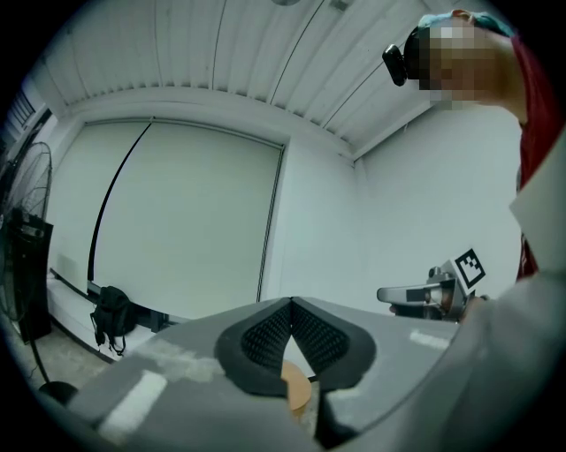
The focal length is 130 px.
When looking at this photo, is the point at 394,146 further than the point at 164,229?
Yes

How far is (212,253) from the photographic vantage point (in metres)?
1.047

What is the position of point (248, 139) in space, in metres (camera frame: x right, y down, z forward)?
(-0.437, -1.045, 1.406)

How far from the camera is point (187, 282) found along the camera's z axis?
91.7 centimetres

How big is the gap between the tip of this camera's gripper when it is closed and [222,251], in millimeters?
1125

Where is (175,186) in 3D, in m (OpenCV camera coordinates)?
(-1.029, -0.379, 1.027)

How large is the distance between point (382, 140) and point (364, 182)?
1.890 ft

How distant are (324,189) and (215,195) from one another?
1.107 m

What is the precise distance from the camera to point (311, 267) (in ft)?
3.730

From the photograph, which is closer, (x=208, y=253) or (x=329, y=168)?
(x=208, y=253)

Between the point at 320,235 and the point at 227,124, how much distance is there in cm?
162.3

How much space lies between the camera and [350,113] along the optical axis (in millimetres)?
1194

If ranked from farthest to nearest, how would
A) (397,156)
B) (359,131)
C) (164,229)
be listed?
(359,131) → (397,156) → (164,229)

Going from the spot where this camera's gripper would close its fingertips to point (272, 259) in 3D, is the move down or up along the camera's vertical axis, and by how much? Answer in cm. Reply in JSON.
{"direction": "down", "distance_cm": 20.4}

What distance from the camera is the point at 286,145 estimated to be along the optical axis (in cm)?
145.8

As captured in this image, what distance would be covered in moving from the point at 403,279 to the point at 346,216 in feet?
2.854

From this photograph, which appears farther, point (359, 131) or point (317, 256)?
point (359, 131)

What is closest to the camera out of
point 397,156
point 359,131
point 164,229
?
point 164,229

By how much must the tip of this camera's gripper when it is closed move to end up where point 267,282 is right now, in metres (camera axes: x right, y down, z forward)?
(-0.142, 0.388, 0.897)

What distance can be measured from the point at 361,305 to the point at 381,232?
0.854 metres

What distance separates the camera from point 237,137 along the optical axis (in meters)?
1.364

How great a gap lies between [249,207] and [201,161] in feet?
2.367

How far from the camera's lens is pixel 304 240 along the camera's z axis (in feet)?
3.819

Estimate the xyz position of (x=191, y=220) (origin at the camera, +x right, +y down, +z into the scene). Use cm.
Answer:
(-81.9, -5.6, 103.6)

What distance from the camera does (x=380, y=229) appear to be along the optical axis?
129.0cm

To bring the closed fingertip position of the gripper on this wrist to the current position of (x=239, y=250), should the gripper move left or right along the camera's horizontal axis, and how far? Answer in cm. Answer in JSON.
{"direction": "left", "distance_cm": 40.9}

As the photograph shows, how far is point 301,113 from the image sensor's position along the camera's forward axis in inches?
53.19
